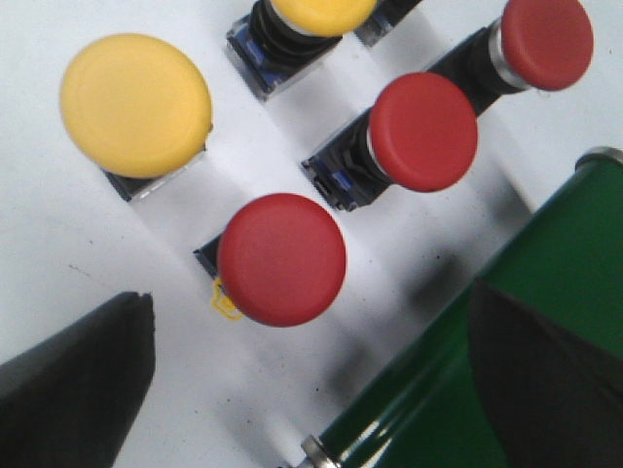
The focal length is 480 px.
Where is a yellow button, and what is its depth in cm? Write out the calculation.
Pixel: (137, 102)
Opposite edges: (87, 154), (185, 56)
Size in pixels = √((185 − 87)² + (154 − 56)²) = 139 px
True size ≈ 3.7 cm
Depth = focal length × true size / size in pixels = 480 × 3.7 / 139 = 12.8 cm
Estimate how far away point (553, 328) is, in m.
0.093
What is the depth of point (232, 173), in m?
0.209
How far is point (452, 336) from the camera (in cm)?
16.2
